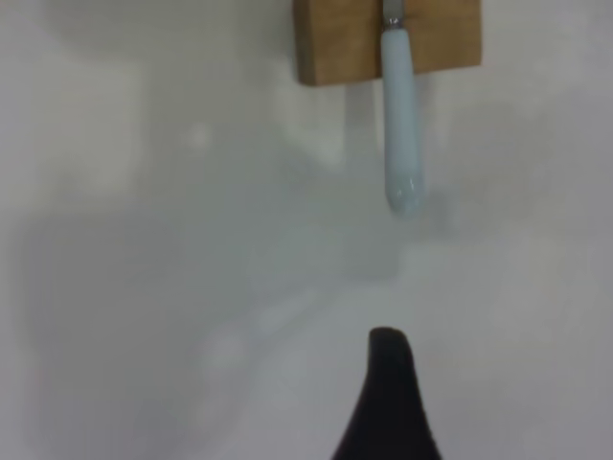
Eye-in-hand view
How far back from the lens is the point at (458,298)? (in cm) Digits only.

28.7

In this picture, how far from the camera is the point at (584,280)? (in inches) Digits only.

11.7

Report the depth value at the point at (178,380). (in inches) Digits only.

10.4

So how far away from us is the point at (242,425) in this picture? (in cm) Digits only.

27.7

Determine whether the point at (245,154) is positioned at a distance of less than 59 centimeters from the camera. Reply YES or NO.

YES.

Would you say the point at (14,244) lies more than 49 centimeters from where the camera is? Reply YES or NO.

NO.

